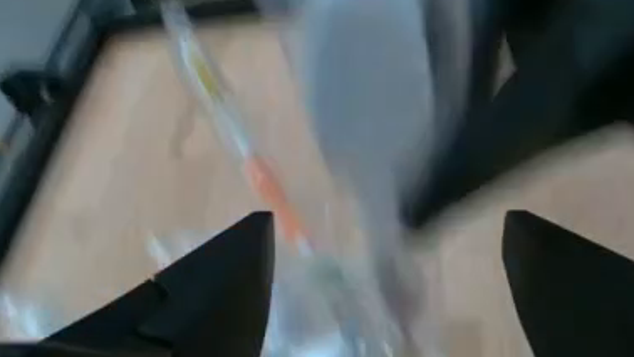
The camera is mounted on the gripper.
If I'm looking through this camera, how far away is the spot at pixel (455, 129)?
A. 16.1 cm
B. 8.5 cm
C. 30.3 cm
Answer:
B
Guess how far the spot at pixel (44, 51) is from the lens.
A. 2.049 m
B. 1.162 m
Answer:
A
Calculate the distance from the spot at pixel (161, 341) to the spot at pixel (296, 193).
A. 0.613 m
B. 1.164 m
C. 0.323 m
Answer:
C
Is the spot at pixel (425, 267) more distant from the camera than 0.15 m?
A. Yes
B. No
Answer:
A
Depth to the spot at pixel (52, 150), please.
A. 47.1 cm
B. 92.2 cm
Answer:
A
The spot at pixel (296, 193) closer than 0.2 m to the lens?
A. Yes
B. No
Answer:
B
